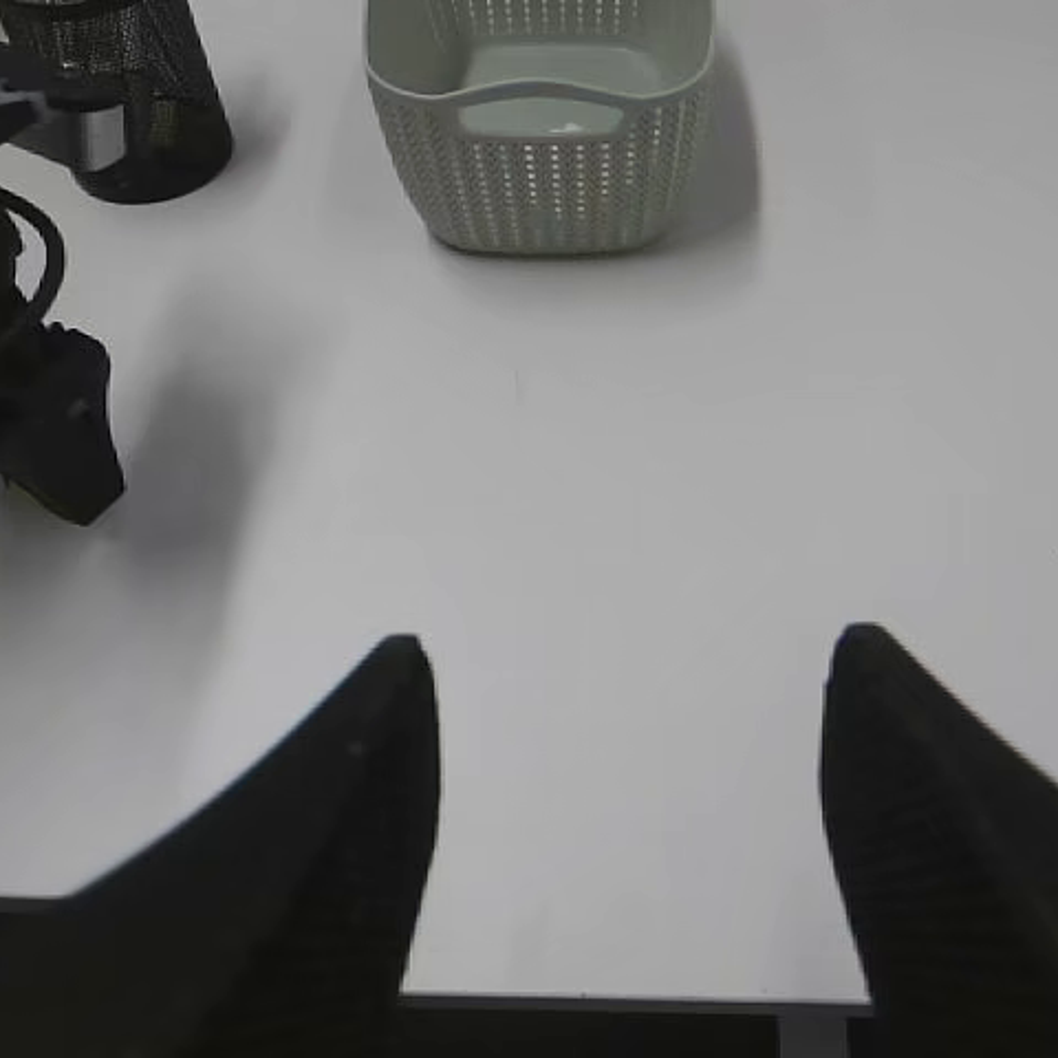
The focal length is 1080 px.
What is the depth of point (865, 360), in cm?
45.0
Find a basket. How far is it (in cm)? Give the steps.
Location: (591, 144)
Opposite edges: (384, 127), (704, 127)
Size in the image = 704 − 384 = 320 px
Real size ≈ 13.0 cm
Distance = focal length × real size ÷ size in the image = 1080 × 13.0 ÷ 320 = 43.9 cm
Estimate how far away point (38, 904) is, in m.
0.317
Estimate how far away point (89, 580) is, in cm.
38.2
